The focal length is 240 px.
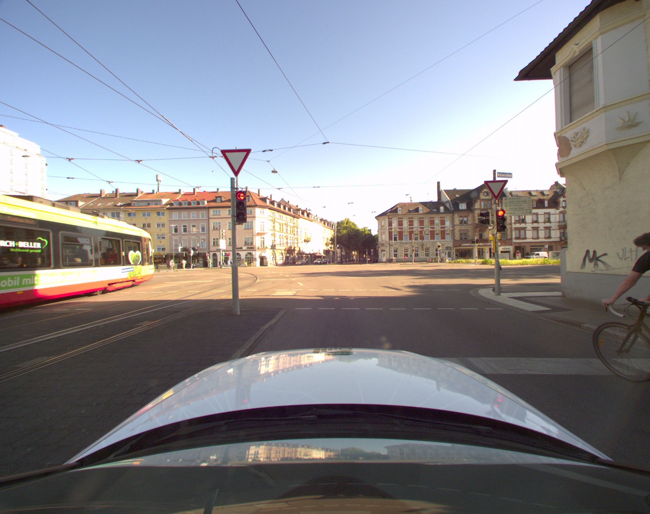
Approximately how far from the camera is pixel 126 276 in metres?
12.0

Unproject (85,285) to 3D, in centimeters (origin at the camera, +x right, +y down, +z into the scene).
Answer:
(-935, 114, 932)

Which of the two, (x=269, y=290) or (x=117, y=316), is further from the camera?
(x=269, y=290)

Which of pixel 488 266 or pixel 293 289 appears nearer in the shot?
pixel 293 289

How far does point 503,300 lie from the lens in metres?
7.95

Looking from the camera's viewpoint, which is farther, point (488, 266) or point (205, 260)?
point (205, 260)

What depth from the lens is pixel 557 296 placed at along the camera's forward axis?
7.85 meters

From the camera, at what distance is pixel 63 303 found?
27.6 ft

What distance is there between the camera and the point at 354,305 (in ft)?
24.4

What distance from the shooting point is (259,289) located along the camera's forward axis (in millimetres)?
11003

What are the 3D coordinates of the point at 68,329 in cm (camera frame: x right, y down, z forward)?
(-547, 153, 509)

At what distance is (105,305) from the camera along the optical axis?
7952 millimetres

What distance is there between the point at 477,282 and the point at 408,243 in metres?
45.9

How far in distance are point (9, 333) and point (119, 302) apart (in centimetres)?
353

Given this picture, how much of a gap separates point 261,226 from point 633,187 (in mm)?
58181

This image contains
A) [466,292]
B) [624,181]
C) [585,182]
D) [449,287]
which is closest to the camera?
[624,181]

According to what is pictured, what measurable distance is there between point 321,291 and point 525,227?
66118mm

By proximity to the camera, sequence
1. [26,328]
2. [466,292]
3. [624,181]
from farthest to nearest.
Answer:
[466,292]
[624,181]
[26,328]

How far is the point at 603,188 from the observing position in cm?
651

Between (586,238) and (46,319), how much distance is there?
14580mm

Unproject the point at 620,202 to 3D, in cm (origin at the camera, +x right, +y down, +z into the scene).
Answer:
(733, -131, 612)

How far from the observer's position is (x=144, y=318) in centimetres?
592

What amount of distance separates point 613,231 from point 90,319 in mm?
13394
